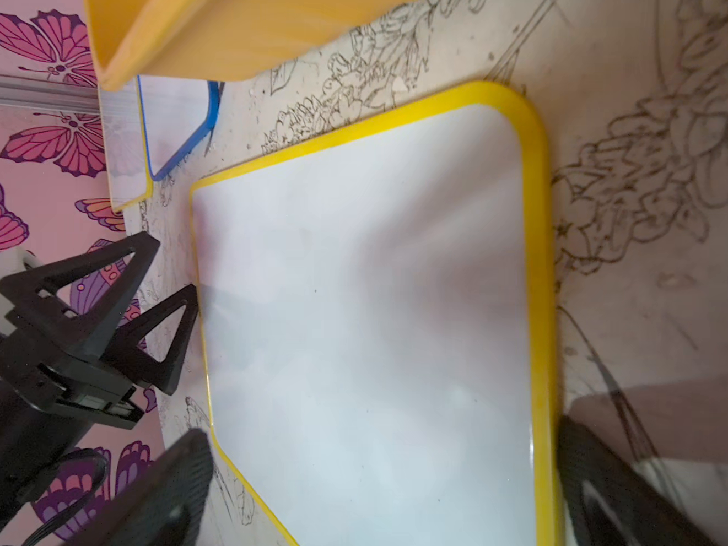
- What is the yellow-rimmed whiteboard near [375, 257]'s position relative to the fingertips, in the tool frame, in centimetres?
- left 0.4 cm, up 1.8 cm, forward 6.2 cm
